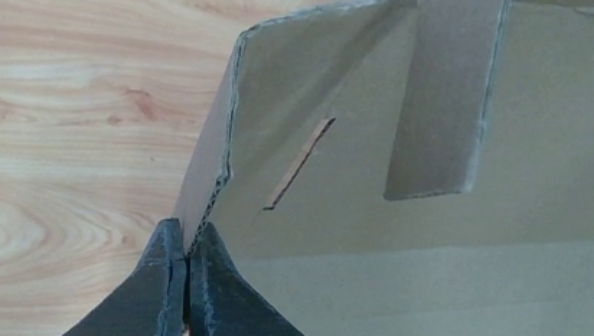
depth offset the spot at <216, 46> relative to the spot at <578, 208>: 11cm
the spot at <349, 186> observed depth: 21cm
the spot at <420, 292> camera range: 30cm
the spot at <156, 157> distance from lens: 36cm
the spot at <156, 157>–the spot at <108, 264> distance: 7cm
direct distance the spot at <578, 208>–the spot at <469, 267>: 5cm
